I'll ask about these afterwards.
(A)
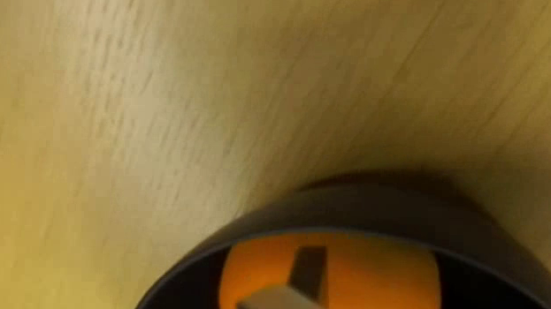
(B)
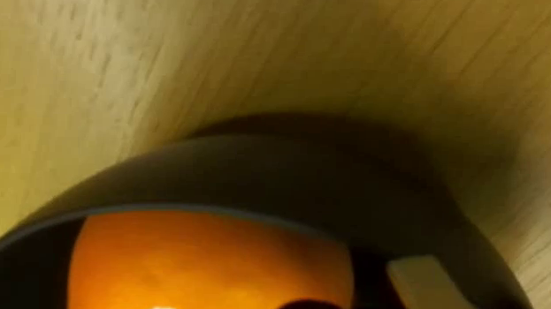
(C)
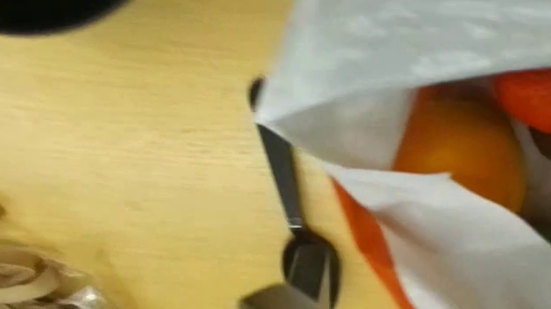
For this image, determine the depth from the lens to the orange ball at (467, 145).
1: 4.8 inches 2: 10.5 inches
2
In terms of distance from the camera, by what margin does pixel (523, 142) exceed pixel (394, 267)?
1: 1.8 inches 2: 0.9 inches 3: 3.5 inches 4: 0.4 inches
3
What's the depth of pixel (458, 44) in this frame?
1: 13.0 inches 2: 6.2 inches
2
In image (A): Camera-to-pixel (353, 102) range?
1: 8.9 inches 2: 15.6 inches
1
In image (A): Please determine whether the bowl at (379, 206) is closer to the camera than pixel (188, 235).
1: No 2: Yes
2
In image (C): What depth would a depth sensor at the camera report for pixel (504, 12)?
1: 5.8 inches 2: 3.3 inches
1
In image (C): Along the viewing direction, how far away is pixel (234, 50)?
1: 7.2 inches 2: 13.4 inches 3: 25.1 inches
2
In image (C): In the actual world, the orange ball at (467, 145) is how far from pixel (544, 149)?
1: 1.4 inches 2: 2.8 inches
1
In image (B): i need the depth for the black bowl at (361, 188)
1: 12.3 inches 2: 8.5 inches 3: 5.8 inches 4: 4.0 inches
3
